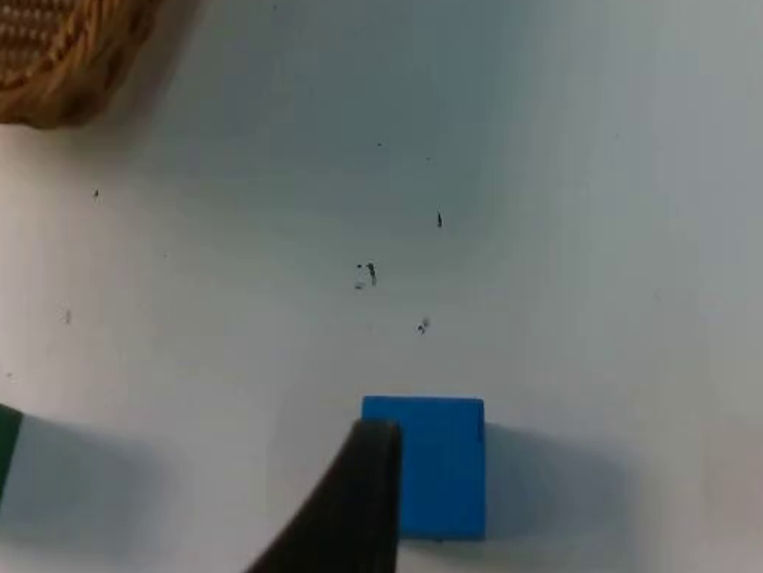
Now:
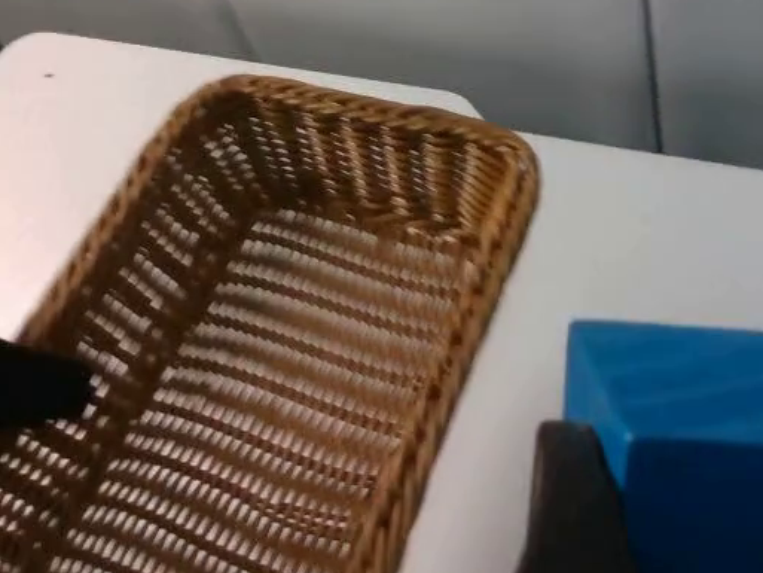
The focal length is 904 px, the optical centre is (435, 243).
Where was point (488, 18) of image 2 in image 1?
out of view
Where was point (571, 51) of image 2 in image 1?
out of view
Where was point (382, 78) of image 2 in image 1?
out of view
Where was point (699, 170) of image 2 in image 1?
out of view
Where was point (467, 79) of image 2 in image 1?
out of view
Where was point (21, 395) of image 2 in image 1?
out of view
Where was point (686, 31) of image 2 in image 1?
out of view
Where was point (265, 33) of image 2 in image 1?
out of view
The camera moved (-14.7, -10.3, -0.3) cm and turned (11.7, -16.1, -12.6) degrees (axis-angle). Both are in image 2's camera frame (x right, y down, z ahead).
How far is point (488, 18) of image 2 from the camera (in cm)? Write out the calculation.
Same point in image 1: out of view, so can't triangulate
Depth ≈ 71.1 cm
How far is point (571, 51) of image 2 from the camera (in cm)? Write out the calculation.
Same point in image 1: out of view, so can't triangulate
Depth ≈ 70.0 cm
